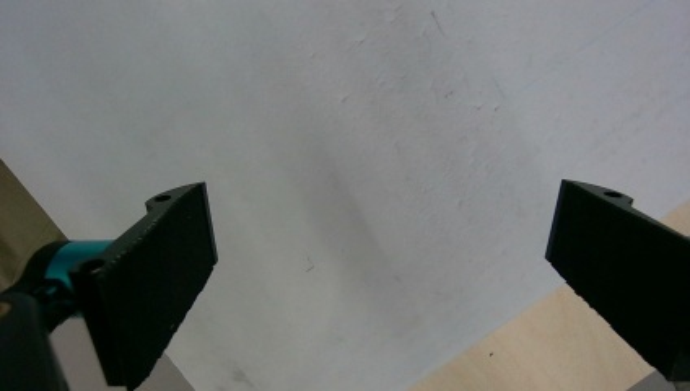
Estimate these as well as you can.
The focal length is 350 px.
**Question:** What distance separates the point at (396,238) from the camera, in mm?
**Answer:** 205 millimeters or so.

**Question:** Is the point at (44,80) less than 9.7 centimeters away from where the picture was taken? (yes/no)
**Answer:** no

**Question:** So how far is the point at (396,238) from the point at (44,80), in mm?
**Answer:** They're about 204 millimeters apart.

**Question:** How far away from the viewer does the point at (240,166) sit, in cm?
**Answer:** I'd estimate 19.3 centimeters.

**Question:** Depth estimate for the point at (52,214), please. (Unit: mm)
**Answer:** 187 millimeters.

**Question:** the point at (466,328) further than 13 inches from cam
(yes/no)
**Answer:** no

